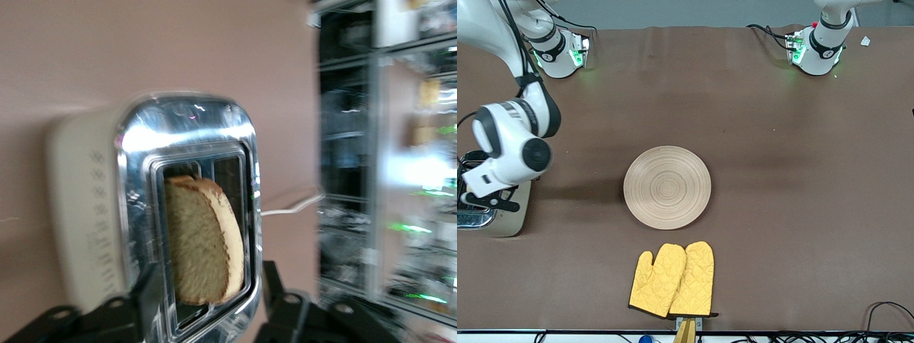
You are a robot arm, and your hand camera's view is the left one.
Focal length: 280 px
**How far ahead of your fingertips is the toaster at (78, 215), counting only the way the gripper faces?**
92 millimetres

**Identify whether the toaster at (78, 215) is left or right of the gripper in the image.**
left

